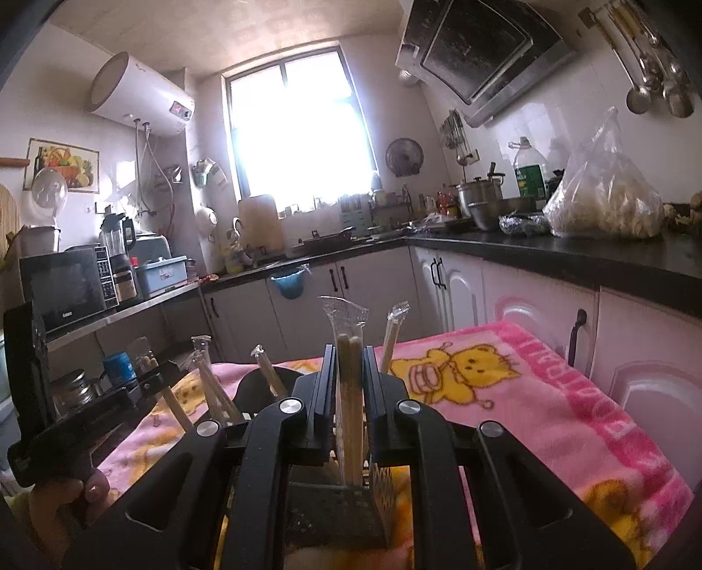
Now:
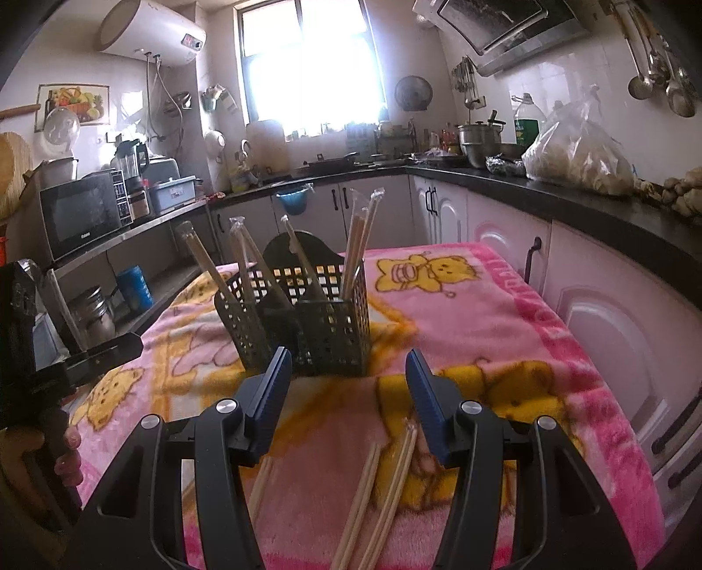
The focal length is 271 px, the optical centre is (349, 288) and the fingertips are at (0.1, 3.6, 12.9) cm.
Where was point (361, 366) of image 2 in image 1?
[384, 536]
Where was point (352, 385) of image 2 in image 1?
[374, 563]
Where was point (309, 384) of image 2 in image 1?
[317, 561]
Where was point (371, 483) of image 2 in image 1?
out of view
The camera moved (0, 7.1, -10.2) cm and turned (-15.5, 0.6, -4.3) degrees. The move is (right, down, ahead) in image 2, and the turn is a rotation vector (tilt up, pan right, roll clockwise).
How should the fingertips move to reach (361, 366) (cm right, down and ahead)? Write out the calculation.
Match in image 1: (384, 536)
Lens distortion: too large to triangulate
Depth by eye ≈ 29.9 cm
Right of the camera ≈ 1.4 cm
Down from the camera ≈ 8.9 cm
From the fingertips = (right, down, depth) − fingertips = (1.4, 8.9, 29.9) − (0.1, 3.6, 12.9) = (1.3, 5.3, 17.0) cm
Would the fingertips close on that exact spot? no
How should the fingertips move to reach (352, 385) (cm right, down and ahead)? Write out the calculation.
Match in image 1: (374, 563)
Lens distortion: too large to triangulate
Depth by eye ≈ 28.5 cm
Right of the camera ≈ 0.3 cm
Down from the camera ≈ 10.7 cm
From the fingertips = (right, down, depth) − fingertips = (0.3, 10.7, 28.5) − (0.1, 3.6, 12.9) = (0.2, 7.1, 15.6) cm
Would the fingertips close on that exact spot? no
